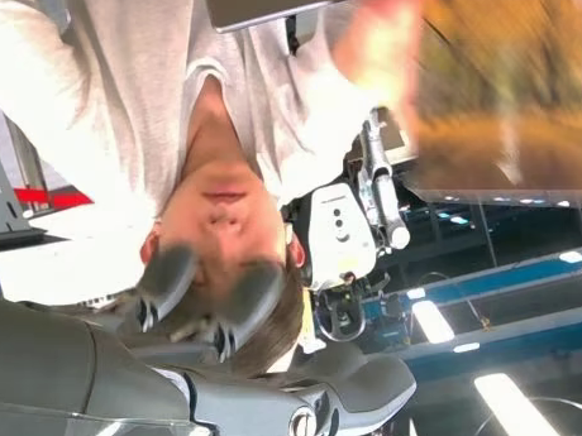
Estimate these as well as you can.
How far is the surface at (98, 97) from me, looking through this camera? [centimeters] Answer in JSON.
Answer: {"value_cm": 57}
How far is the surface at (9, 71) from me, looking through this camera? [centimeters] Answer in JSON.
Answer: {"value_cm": 53}
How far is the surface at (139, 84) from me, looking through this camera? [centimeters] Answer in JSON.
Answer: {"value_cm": 59}
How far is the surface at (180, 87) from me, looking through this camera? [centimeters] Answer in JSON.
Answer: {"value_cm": 59}
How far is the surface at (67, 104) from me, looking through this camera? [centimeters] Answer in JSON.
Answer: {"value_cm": 56}
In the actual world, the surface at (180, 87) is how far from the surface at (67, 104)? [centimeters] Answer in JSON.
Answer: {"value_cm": 12}
